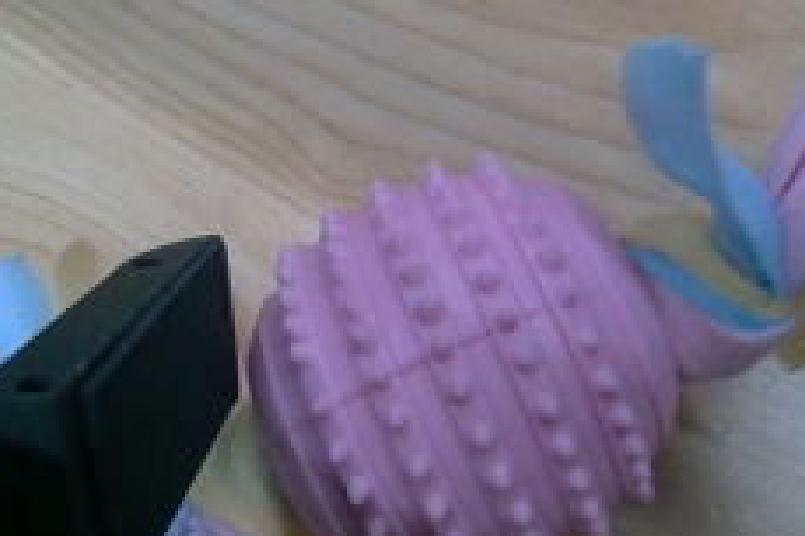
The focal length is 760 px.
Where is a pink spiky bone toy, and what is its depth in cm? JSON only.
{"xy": [484, 334], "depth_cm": 7.3}
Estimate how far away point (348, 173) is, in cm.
15.2
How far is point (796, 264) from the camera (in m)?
0.08
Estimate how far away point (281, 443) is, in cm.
7.9
